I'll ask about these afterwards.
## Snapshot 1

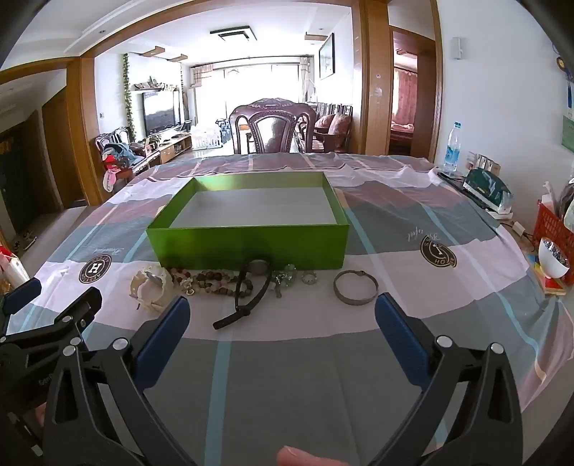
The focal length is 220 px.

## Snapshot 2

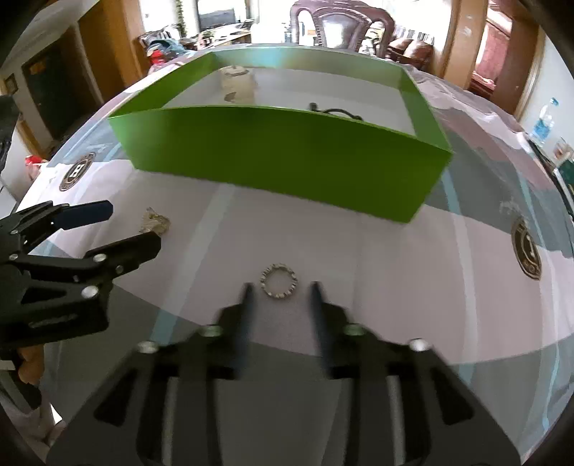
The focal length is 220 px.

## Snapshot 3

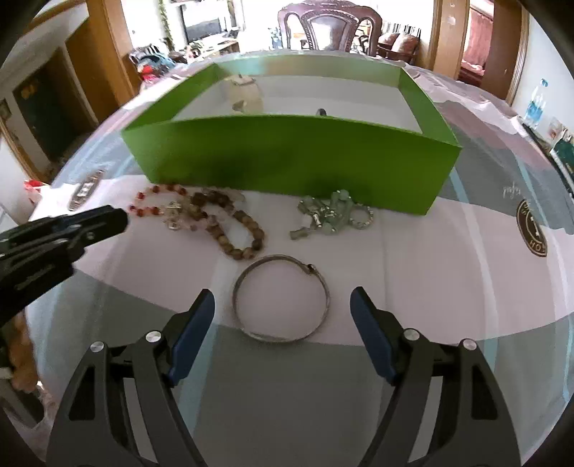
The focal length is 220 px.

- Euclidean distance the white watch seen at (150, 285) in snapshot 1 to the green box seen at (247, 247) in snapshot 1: 15.7cm
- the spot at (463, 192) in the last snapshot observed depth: 17.0cm
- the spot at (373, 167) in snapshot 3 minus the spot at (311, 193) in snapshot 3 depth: -3.7cm
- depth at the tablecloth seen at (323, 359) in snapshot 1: 19.3cm
